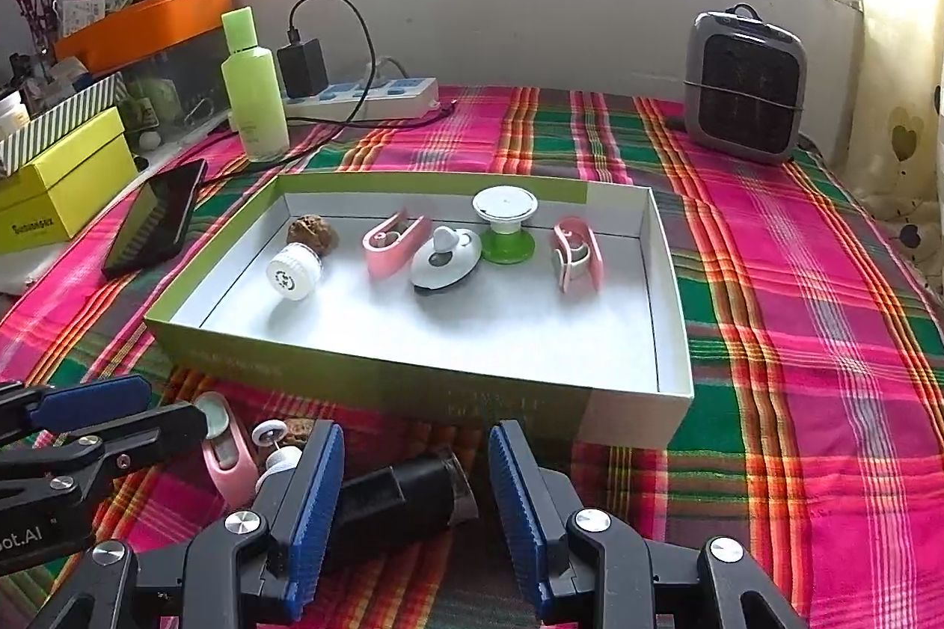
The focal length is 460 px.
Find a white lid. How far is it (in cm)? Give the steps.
Position in the image: (292, 271)
Opposite edges: (277, 253), (312, 289)
Size in the image = sqrt((312 - 277)^2 + (289 - 253)^2) = 50 px
Real size: about 2.6 cm
Depth = focal length * real size / size in the image = 460 * 2.6 / 50 = 23.9 cm
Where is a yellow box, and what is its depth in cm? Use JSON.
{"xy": [39, 206], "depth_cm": 35.8}
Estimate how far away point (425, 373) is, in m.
0.159
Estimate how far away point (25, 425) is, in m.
0.137
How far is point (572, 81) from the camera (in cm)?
53.5
